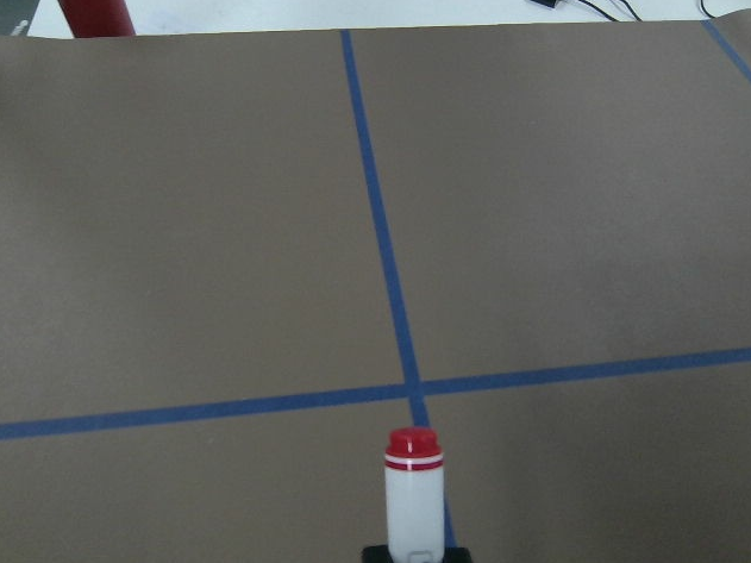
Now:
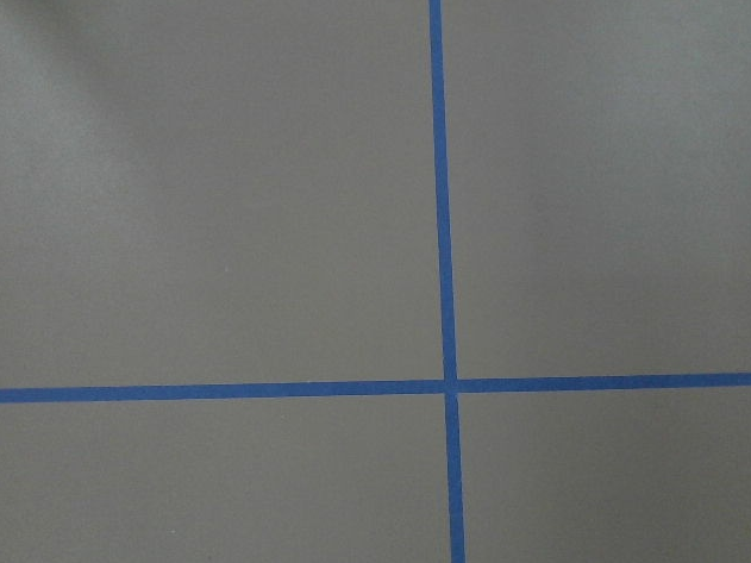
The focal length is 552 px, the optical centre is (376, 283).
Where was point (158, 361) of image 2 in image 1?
out of view
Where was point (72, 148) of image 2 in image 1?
out of view
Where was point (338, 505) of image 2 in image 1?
out of view
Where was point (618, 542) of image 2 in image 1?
out of view
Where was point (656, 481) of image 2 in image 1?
[637, 549]
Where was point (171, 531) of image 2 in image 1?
out of view
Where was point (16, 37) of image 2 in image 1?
out of view
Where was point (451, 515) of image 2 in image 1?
out of view
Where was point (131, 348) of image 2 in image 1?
out of view
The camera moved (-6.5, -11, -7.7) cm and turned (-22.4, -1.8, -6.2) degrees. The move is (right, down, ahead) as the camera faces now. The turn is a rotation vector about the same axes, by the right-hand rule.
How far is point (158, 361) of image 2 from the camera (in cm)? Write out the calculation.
Same point in image 1: out of view, so can't triangulate
Depth by eye ≈ 40.4 cm
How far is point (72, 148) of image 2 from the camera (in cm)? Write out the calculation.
Same point in image 1: out of view, so can't triangulate
Depth by eye ≈ 42.7 cm
